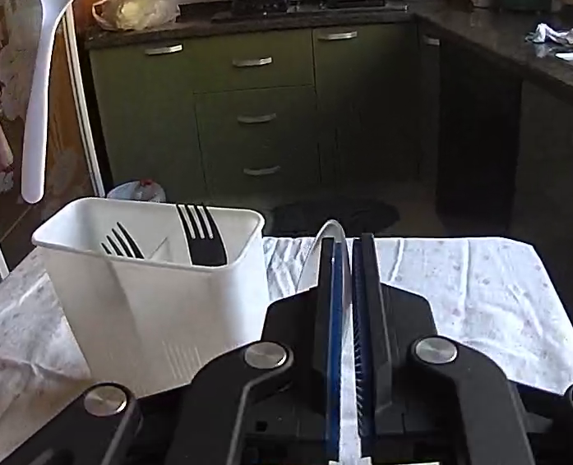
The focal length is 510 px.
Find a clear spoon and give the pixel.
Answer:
(313, 264)

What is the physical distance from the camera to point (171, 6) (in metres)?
1.875

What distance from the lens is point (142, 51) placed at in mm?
1752

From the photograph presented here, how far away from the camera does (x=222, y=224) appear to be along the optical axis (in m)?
0.314

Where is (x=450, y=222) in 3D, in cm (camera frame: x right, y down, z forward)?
(55.0, -2.5, 164.9)

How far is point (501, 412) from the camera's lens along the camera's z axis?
0.067 meters

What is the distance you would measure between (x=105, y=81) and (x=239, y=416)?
1.957m

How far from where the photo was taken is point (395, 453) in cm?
7.3

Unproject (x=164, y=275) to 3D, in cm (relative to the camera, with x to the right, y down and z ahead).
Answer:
(-6.5, 2.4, 26.7)

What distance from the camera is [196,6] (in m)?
2.134

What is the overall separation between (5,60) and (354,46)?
3.968 feet

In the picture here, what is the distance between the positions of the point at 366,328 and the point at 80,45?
1.953 m

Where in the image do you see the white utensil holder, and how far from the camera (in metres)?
(154,298), 0.280 metres

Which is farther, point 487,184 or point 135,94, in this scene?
point 135,94

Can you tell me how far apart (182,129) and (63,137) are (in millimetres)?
483

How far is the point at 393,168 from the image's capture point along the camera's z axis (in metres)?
2.041

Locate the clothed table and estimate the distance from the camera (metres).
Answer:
(408, 273), 0.493 metres

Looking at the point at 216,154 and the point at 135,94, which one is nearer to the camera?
the point at 135,94

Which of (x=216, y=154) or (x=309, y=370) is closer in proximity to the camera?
(x=309, y=370)

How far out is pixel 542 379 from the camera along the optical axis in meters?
0.346

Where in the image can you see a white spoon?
(51,35)
